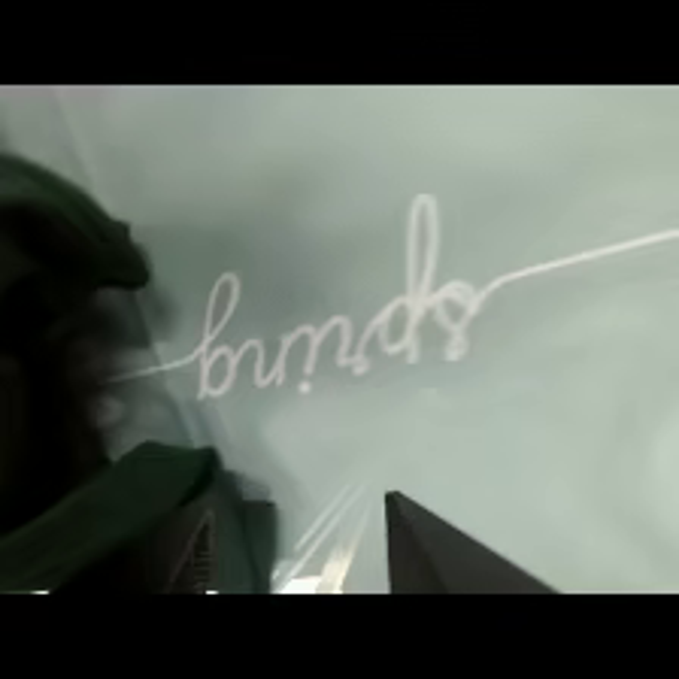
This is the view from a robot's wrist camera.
> Looking at this photo, is point (438, 201) or point (331, 392) farther from where the picture was taken?
Point (331, 392) lies farther out.
> Estimate the distance that separates point (40, 159) and point (331, 392). I need it in cm.
Somewhere around 12.6 cm.
> What's the depth of point (40, 159) in this frame (cm)?
It's 23.5 cm away.
> Of point (143, 295) and point (625, 247), which one is farther from the camera?
Point (143, 295) lies farther out.
> how far away is point (528, 110) from point (438, 201)
I need it in cm.
Just about 3.1 cm.
> If I'm looking through this camera, how far away is point (528, 110) (cm)?
Approximately 17.1 cm.
